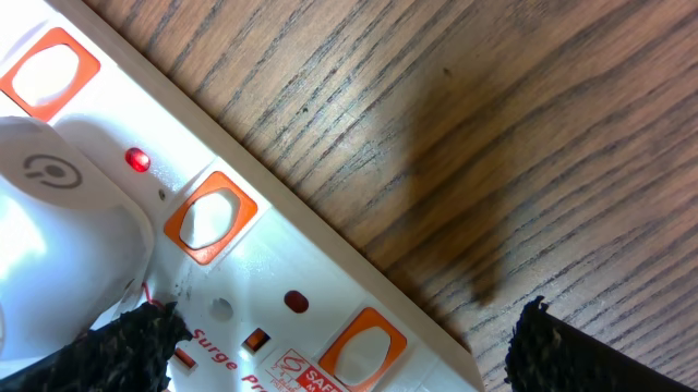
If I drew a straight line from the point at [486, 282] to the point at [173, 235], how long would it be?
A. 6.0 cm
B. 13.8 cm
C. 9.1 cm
C

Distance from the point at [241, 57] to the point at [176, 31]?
2.1 cm

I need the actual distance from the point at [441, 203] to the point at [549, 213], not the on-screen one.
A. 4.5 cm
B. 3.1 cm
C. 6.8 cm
B

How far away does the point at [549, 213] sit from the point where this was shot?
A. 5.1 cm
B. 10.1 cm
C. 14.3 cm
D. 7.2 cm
B

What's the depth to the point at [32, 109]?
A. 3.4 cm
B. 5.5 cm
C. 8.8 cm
C

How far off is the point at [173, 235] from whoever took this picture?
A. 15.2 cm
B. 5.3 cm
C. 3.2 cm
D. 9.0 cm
D

